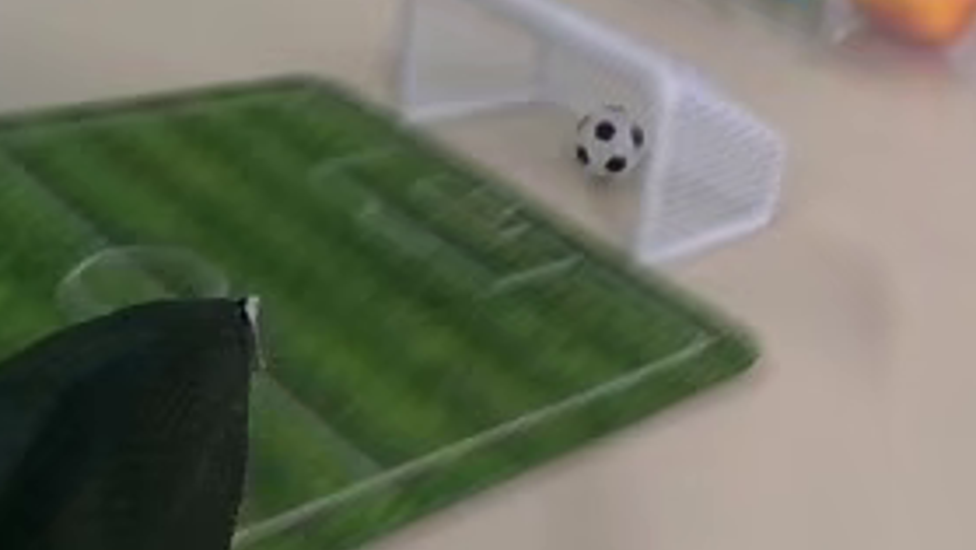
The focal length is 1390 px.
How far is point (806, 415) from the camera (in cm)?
34.9
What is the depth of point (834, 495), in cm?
31.9
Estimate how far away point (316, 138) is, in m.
0.43
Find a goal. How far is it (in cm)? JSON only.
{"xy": [589, 96], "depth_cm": 49.1}
